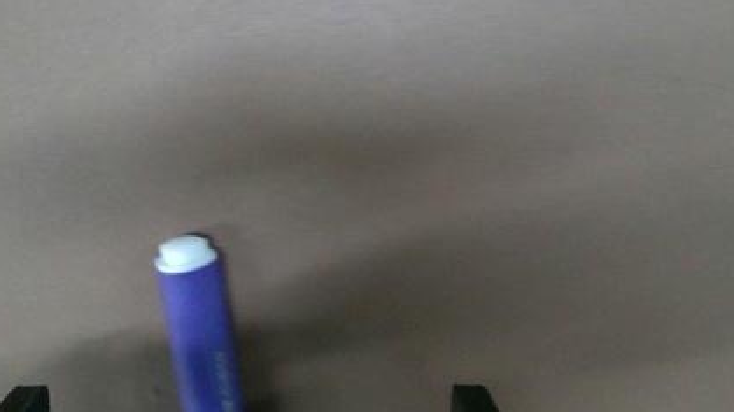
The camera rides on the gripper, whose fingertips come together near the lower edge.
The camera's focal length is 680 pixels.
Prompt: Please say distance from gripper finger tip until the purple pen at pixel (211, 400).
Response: The gap is 1.0 cm.

